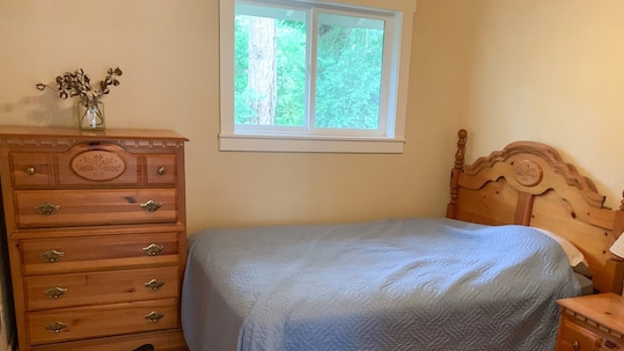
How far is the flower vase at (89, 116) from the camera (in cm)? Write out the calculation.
Edge pixels: (91, 102), (91, 131)
Physical size ≈ 15.1 cm
Apparent size = 131 − 102 = 29 px
Focal length ≈ 540 px
Distance = focal length × physical size ÷ apparent size = 540 × 15.1 ÷ 29 = 281.2 cm
